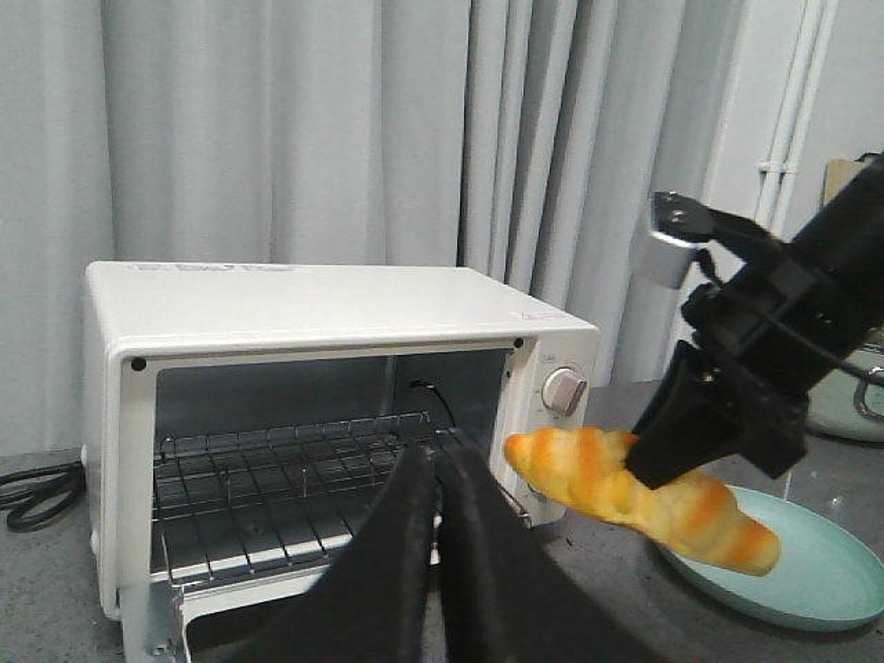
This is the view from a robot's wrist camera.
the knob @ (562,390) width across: 0.029 metres
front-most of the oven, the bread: The bread
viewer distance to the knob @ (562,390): 0.530 metres
